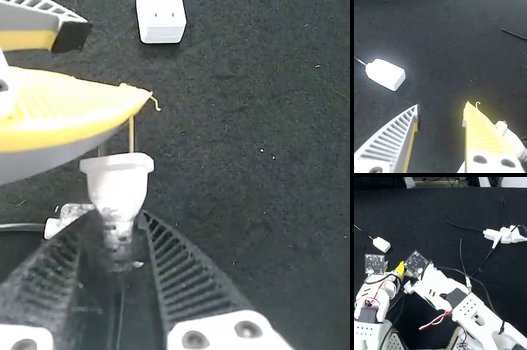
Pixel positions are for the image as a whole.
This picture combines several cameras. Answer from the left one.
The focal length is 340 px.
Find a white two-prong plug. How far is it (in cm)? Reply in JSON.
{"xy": [116, 176], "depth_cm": 11.3}
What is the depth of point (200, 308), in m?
0.085
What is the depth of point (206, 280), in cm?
9.4
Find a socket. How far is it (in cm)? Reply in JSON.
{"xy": [161, 19], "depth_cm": 22.6}
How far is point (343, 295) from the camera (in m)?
0.203
